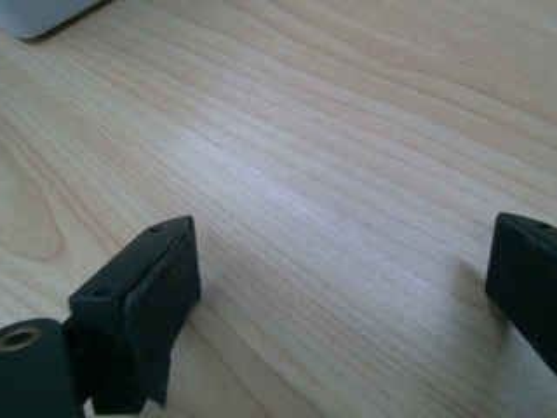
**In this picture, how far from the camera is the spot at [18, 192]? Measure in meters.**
0.125

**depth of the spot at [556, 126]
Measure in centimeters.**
12.2

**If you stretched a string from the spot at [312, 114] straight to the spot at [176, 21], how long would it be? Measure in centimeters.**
7.7

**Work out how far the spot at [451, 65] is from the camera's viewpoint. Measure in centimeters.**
14.0

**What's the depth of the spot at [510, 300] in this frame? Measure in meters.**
0.076

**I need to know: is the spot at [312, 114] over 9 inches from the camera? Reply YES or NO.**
NO.

